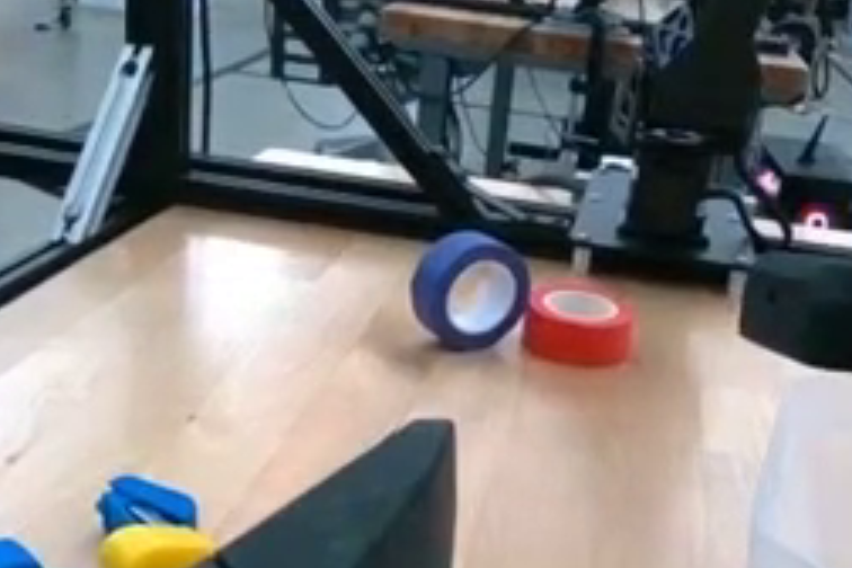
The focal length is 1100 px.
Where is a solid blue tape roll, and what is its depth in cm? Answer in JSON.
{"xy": [468, 278], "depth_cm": 62.8}
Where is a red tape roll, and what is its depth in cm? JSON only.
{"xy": [579, 326], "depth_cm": 59.7}
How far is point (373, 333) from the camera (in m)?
0.606
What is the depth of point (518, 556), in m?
0.426
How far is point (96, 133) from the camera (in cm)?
72.4
